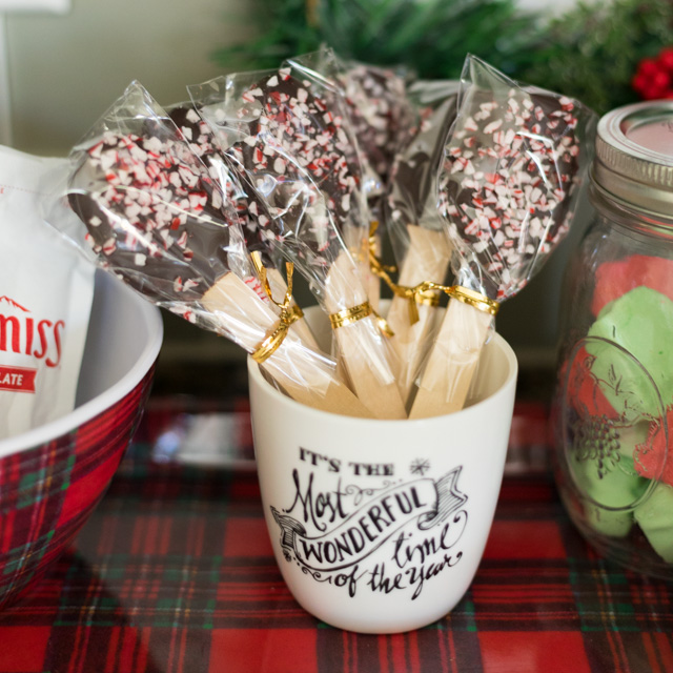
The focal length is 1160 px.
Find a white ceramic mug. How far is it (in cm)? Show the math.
Position in the image: (381, 498)
Edges: (280, 565), (510, 420)
Size in the image = sqrt((510 - 280)**2 + (565 - 420)**2) = 272 px
Real size ~ 8.8 cm
Distance = focal length * real size / size in the image = 1160 * 8.8 / 272 = 37.5 cm
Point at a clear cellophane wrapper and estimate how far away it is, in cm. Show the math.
Position in the image: (503, 204)
Edges: (449, 403), (531, 87)
Size in the image = sqrt((531 - 449)**2 + (403 - 87)**2) = 326 px
Real size ~ 11.1 cm
Distance = focal length * real size / size in the image = 1160 * 11.1 / 326 = 39.5 cm
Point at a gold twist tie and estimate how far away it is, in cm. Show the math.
Position in the image: (425, 287)
Edges: (369, 263), (494, 314)
Size in the image = sqrt((494 - 369)**2 + (314 - 263)**2) = 135 px
Real size ~ 4.8 cm
Distance = focal length * real size / size in the image = 1160 * 4.8 / 135 = 41.2 cm
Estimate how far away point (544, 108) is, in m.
0.400
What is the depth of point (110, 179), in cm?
36.2
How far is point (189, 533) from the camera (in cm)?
44.6
